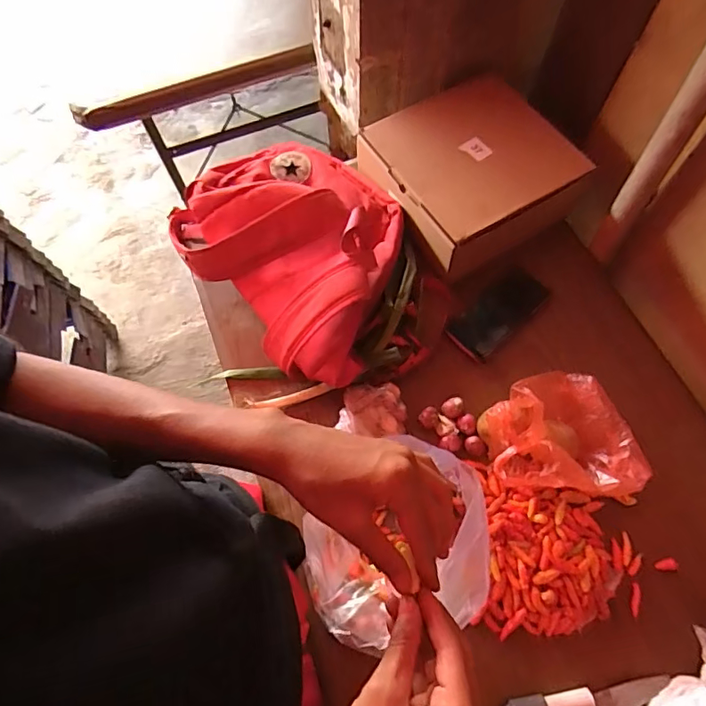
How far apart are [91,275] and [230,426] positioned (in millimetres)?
1570

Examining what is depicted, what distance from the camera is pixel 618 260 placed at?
0.791m

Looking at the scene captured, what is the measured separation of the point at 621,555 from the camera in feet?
2.026

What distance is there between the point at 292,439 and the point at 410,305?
0.434m

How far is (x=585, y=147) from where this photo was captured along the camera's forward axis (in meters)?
0.794

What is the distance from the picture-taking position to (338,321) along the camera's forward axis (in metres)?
0.648

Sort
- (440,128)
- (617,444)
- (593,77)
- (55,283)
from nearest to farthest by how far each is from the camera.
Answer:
(617,444) < (440,128) < (593,77) < (55,283)

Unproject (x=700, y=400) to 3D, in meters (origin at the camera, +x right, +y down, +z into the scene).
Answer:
(0.529, 0.072, 0.756)

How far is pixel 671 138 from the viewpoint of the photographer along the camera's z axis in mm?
587

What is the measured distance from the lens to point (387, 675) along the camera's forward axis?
0.941 ft

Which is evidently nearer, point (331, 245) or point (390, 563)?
point (390, 563)

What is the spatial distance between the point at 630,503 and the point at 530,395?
19.1cm

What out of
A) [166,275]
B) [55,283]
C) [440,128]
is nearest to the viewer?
[440,128]

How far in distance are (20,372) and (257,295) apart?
1.328 ft

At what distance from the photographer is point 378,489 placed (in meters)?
0.311

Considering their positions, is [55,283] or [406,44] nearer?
[406,44]

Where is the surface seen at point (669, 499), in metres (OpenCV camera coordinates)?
(0.415, 0.191, 0.652)

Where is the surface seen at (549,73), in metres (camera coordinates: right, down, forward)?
(0.358, -0.509, 0.897)

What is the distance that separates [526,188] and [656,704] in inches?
25.74

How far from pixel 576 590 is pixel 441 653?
0.379m

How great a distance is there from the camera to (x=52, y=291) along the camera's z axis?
1199 millimetres

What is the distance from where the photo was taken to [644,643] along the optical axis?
57.6 centimetres

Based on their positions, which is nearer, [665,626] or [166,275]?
[665,626]
